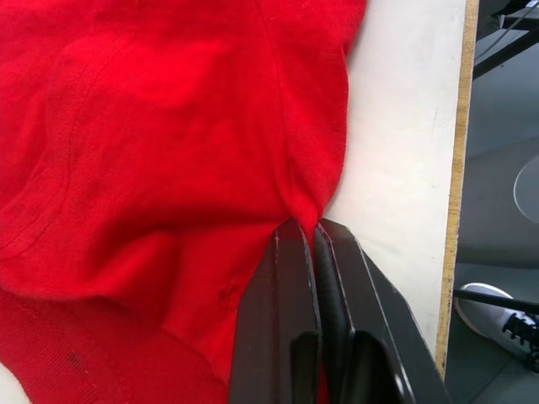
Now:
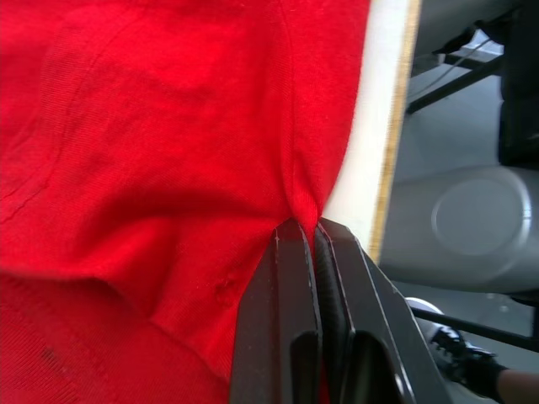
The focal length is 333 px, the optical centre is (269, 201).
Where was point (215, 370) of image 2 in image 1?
hidden
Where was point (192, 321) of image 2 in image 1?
moved
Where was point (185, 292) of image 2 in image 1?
moved
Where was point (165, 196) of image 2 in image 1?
moved
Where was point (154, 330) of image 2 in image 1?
moved
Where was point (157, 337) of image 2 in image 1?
moved
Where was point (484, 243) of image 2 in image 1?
out of view
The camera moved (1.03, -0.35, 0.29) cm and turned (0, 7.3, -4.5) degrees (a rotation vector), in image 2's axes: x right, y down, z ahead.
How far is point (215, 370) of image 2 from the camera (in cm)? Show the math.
Match in image 1: hidden, so can't triangulate
Estimated depth ~ 8.3 cm
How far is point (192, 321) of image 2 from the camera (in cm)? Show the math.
Match in image 1: it moved, so can't triangulate
Estimated depth ~ 8.5 cm
